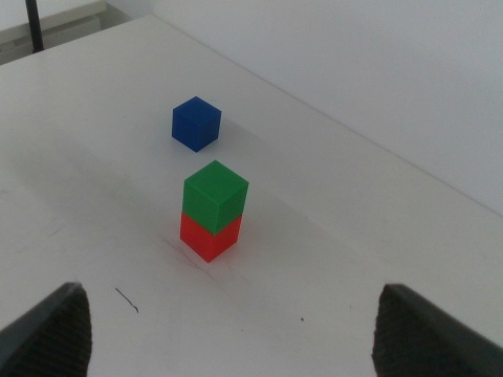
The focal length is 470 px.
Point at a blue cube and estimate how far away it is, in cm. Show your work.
Pixel: (195, 123)
Edge pixels: (172, 110), (217, 137)
Size in pixels = √((217 - 172)² + (137 - 110)²) = 52 px
Real size ≈ 7.7 cm
Distance from the camera = focal length × real size / size in pixels = 470 × 7.7 / 52 = 69.6 cm
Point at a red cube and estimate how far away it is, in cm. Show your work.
Pixel: (210, 237)
Edge pixels: (181, 236), (237, 240)
Size in pixels = √((237 - 181)² + (240 - 236)²) = 56 px
Real size ≈ 6.9 cm
Distance from the camera = focal length × real size / size in pixels = 470 × 6.9 / 56 = 57.9 cm
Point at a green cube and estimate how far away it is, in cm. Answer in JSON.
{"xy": [216, 195], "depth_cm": 49.7}
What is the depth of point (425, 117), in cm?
67.2
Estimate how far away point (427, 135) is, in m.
0.685
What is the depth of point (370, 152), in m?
0.730
